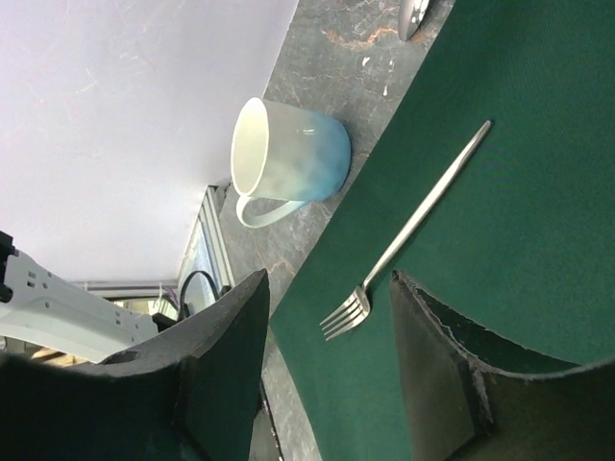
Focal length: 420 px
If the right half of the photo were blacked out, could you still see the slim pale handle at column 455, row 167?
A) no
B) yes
A
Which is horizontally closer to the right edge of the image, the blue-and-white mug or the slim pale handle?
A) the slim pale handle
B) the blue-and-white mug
A
